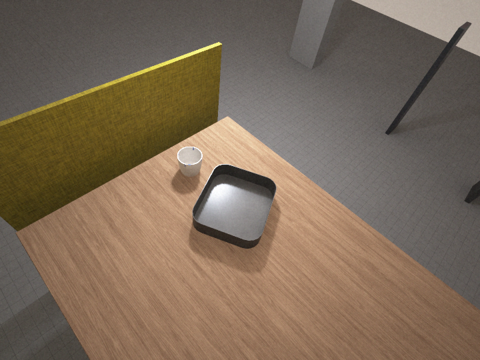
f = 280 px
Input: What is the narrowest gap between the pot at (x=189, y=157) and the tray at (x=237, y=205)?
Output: Around 6.1 cm.
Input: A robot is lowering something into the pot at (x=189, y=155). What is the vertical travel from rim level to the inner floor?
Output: Around 8.2 cm.
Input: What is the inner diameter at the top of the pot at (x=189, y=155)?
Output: Around 9.5 cm.
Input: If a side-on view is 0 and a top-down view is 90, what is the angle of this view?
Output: Around 52°.
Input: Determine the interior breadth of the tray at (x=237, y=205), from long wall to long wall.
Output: Around 26.3 cm.
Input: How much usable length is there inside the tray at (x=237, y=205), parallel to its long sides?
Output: Around 29.4 cm.
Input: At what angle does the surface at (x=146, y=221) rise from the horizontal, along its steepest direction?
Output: Around 0°.
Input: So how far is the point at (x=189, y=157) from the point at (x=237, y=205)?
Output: Around 30.0 cm.
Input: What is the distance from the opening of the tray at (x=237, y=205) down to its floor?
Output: Around 6.6 cm.
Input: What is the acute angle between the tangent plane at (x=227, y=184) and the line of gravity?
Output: Around 90°.
